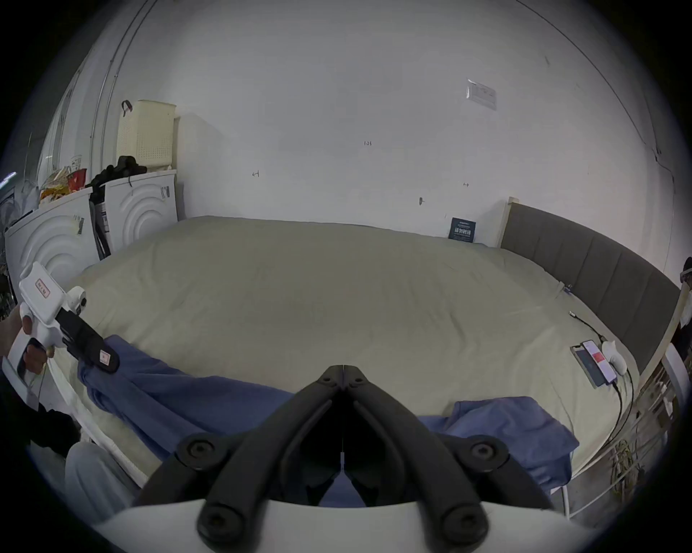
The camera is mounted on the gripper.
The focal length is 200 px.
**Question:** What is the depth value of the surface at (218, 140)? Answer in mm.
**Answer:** Approximately 945 mm

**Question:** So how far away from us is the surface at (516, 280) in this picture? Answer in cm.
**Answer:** Approximately 57.8 cm

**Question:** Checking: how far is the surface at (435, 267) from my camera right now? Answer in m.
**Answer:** Approximately 0.619 m

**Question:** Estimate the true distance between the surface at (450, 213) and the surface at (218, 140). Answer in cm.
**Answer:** Approximately 152.1 cm

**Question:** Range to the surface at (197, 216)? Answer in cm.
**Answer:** Approximately 117.3 cm

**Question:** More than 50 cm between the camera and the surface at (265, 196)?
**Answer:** Yes

